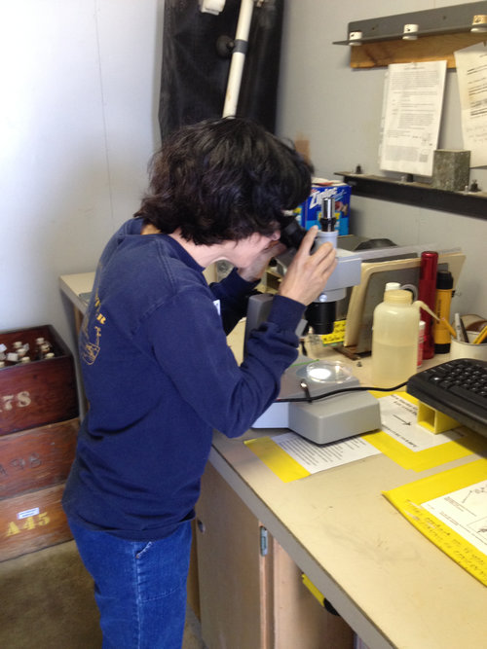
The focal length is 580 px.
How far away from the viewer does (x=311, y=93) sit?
82.0 inches

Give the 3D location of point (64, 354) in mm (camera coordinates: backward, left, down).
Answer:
(-2010, 623, 105)

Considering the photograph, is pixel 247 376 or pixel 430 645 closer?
pixel 430 645

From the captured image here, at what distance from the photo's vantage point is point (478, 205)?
1505 mm

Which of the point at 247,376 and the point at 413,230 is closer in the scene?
the point at 247,376

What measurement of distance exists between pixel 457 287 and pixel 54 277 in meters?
1.50

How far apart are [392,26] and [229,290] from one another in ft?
3.36

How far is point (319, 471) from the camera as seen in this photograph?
974mm

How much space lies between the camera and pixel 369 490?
0.92m

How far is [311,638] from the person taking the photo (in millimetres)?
1148

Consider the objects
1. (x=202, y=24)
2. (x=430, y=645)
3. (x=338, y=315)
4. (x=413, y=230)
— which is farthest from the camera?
(x=202, y=24)

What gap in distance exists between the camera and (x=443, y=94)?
1.58 m

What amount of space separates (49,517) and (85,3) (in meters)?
1.83

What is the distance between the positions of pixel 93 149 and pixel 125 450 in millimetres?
1591

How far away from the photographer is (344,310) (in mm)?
1490

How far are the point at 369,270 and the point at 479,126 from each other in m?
0.49

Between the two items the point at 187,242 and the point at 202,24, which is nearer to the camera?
the point at 187,242

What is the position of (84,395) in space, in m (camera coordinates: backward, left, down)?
(-2.47, 0.68, 0.30)

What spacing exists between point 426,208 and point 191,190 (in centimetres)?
102

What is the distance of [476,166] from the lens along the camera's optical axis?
4.95 ft

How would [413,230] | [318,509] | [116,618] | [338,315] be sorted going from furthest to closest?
1. [413,230]
2. [338,315]
3. [116,618]
4. [318,509]

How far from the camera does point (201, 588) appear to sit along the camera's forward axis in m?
1.45

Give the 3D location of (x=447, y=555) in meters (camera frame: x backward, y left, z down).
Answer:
(-0.78, -0.27, 0.31)
